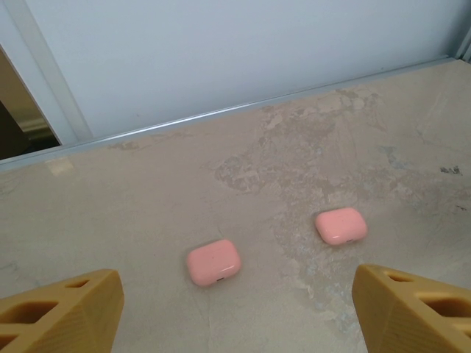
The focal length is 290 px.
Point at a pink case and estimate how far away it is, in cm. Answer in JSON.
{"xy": [215, 261], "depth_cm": 33.0}
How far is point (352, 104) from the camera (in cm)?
56.8
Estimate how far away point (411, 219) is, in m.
0.380
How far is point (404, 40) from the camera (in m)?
0.709
